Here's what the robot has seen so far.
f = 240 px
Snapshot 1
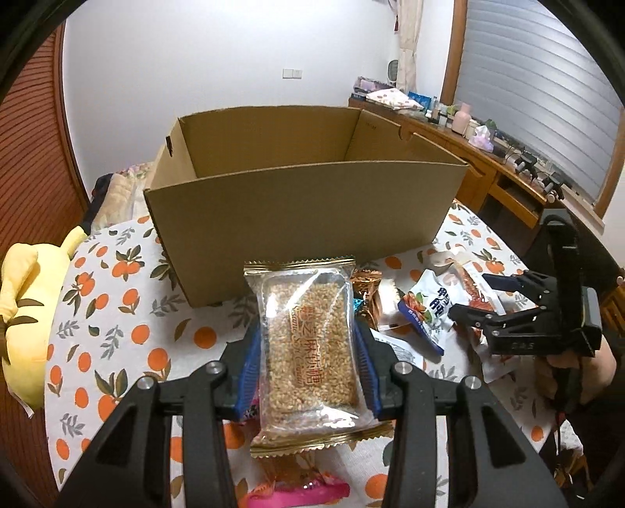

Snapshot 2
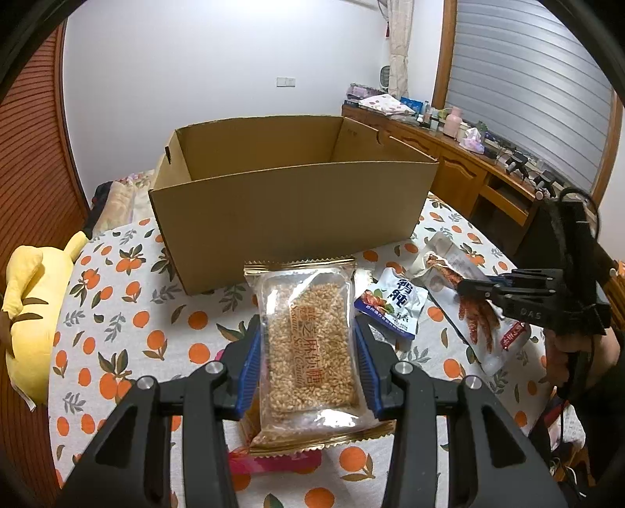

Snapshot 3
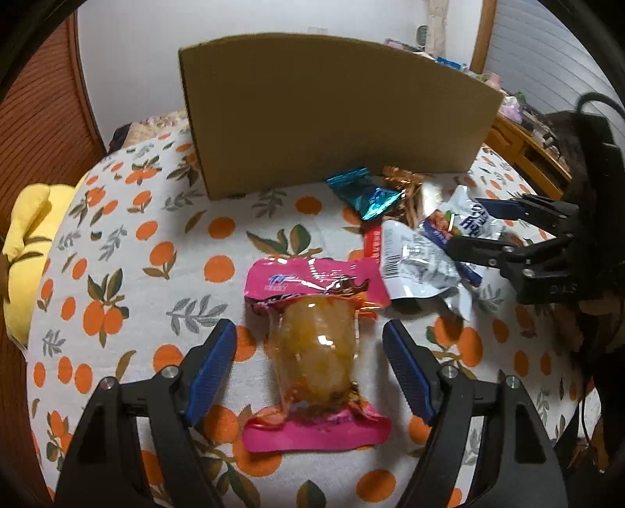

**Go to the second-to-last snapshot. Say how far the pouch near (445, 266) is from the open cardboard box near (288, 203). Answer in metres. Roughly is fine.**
0.19

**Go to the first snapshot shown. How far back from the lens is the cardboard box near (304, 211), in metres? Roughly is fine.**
0.17

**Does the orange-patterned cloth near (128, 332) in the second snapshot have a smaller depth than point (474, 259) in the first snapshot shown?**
Yep

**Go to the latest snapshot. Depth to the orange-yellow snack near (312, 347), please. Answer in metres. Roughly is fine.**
0.09

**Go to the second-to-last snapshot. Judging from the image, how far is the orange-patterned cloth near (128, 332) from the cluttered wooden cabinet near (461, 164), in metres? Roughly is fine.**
1.56

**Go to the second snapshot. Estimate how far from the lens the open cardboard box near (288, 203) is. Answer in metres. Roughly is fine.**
0.20

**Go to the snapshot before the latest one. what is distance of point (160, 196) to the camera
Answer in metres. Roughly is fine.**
0.14

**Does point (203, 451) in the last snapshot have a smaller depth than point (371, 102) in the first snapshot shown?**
Yep

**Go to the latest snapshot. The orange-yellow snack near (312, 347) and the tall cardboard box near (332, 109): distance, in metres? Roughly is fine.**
0.15

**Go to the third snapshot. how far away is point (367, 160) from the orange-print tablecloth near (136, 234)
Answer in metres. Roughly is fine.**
0.20

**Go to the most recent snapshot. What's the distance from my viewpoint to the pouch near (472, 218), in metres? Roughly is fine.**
0.16

